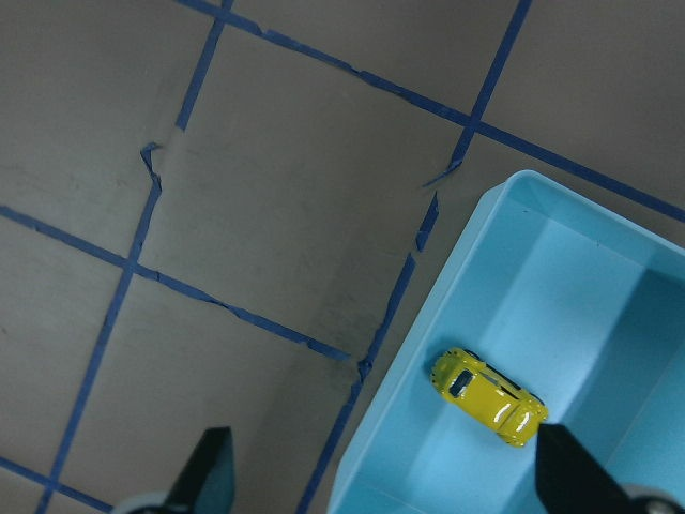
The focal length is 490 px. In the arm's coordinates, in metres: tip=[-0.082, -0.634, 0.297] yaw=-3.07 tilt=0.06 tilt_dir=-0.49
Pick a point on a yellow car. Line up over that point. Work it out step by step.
Yellow car: pixel (467, 382)
Spot straight below the gripper: (374, 300)
Error right in the image ≈ 0.078 m
Error up in the image ≈ -0.065 m
Image right, in the arm's axes = (cos(yaw), sin(yaw)) = (cos(-3.07), sin(-3.07)) = (-0.997, -0.072)
Image up, in the arm's axes = (-sin(yaw), cos(yaw)) = (0.072, -0.997)
Move = error right × image right + error up × image up = 0.078 × (-0.997, -0.072) + (-0.065) × (0.072, -0.997) = (-0.082, 0.059) m
Target = tip + move = (-0.082, -0.634) + (-0.082, 0.059) = (-0.164, -0.575) m
Length of the move = √((-0.082)² + 0.059²) = 0.101 m
Lined up before moving (within 0.02 m)? 0.101 ≥ 0.02, so no
